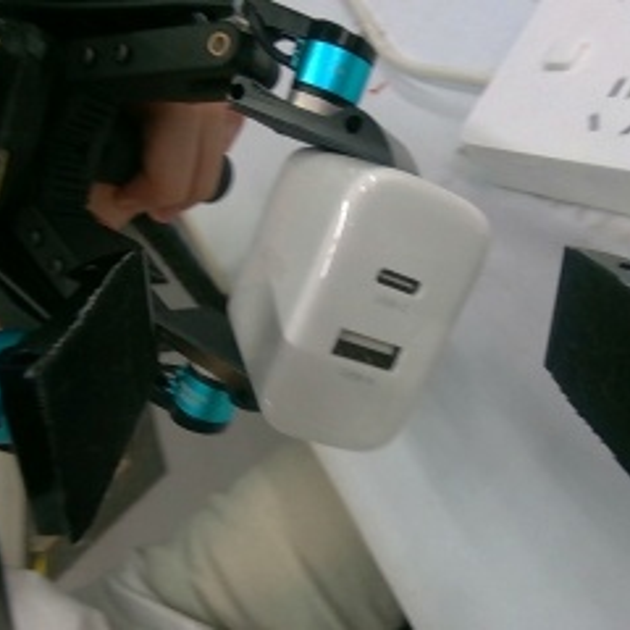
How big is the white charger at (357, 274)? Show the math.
Physical size ≈ 4.6 cm
Opposite edges: (294, 433), (400, 170)
Apparent size = √((400 − 294)² + (433 − 170)²) = 284 px
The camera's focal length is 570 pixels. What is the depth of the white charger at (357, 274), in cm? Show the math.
Distance from the camera = focal length × physical size ÷ apparent size = 570 × 4.6 ÷ 284 = 9.2 cm
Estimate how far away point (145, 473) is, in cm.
149.6
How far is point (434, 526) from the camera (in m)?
0.200
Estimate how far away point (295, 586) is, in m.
0.376
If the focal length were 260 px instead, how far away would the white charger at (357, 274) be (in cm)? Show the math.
Distance from the camera = focal length × physical size ÷ apparent size = 260 × 4.6 ÷ 284 = 4.2 cm
